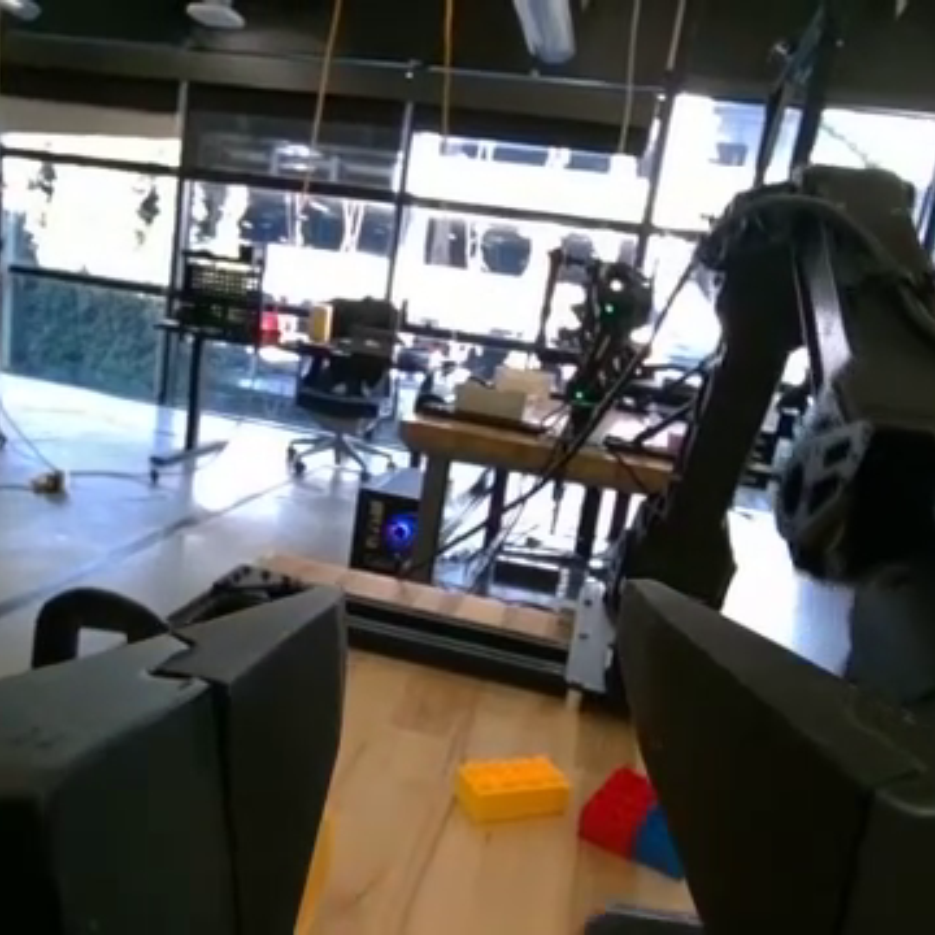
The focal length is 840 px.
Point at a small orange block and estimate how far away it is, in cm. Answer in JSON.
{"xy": [510, 790], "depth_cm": 50.1}
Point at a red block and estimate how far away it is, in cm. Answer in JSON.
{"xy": [619, 806], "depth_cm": 49.8}
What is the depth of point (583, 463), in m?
1.843
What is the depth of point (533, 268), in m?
4.330
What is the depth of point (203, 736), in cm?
6.4
